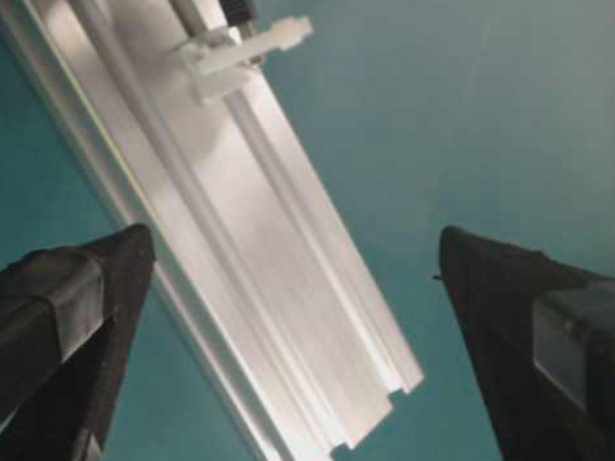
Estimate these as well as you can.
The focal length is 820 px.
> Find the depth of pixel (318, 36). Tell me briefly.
Pixel (318, 36) appears at a camera distance of 0.315 meters.
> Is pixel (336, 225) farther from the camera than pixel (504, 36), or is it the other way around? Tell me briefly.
Of pixel (336, 225) and pixel (504, 36), the camera is farther from pixel (504, 36).
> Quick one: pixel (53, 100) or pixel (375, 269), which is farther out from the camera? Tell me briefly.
Seen from the camera, of pixel (375, 269) and pixel (53, 100) the further one is pixel (375, 269).
